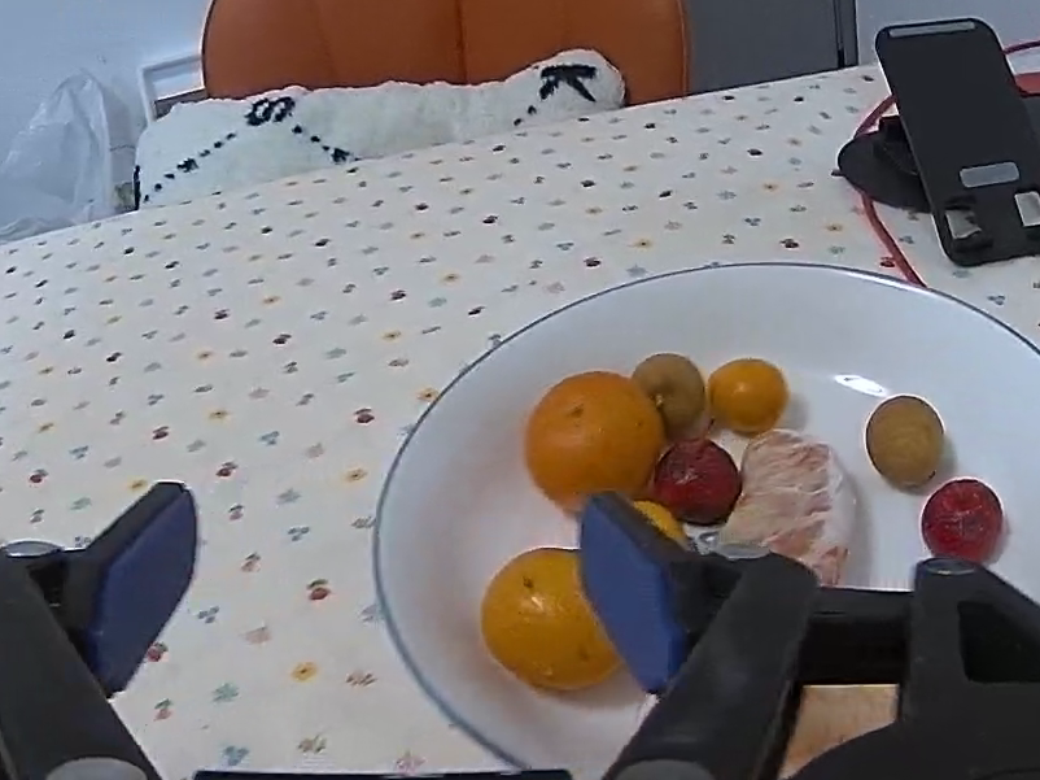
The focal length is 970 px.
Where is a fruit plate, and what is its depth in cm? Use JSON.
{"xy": [856, 338], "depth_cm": 29.3}
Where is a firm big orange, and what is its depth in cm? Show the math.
Location: (597, 432)
Endpoints: (525, 457), (662, 419)
Apparent size = √((662 - 525)² + (457 - 419)²) = 142 px
Real size ≈ 4.2 cm
Distance = focal length · real size / apparent size = 970 · 4.2 / 142 = 28.7 cm
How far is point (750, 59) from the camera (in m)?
1.762
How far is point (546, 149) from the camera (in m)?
0.540
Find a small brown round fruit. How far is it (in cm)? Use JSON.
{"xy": [676, 386], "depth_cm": 28.4}
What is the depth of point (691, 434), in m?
0.279
